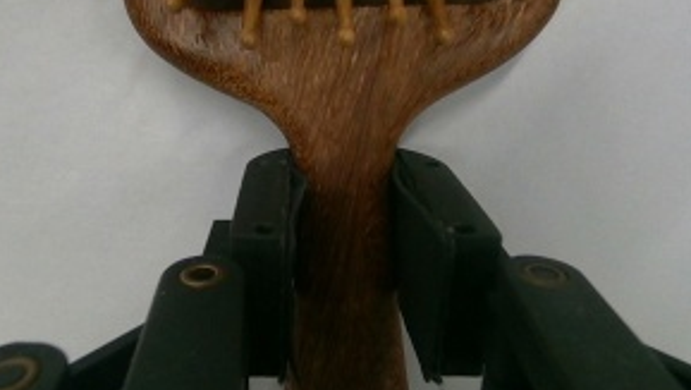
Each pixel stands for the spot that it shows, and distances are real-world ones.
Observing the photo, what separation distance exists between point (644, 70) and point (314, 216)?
8.2 centimetres

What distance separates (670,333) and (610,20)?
71mm

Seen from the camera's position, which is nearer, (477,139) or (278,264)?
(278,264)

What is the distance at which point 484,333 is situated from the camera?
0.074 m

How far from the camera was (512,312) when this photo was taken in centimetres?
6.6

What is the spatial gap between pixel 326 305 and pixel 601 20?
0.085m

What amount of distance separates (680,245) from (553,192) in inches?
1.21

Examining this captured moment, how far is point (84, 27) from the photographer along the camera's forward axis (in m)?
0.104

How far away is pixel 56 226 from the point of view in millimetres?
108

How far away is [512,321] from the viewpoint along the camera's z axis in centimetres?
6.6

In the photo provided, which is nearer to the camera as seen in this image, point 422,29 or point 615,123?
point 422,29

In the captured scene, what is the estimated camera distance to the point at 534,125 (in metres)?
0.117

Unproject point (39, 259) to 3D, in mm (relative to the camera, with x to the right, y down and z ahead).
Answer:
(-68, 14, 109)

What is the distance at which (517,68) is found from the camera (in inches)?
4.52

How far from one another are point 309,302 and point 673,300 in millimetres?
87

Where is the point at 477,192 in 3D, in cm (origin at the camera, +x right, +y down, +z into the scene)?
(2.9, -0.1, 11.8)

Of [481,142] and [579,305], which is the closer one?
[579,305]

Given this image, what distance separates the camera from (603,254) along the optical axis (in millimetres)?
123

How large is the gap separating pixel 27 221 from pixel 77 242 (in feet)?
0.040

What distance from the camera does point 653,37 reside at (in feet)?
0.382

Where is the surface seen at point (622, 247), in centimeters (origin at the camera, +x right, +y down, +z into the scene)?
(6.1, 1.1, 12.3)
